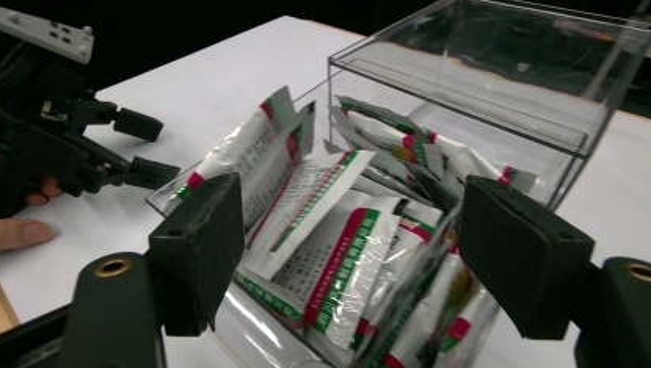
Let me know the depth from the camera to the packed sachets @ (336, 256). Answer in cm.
15
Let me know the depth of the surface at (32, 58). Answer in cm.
22
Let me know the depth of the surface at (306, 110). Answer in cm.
17
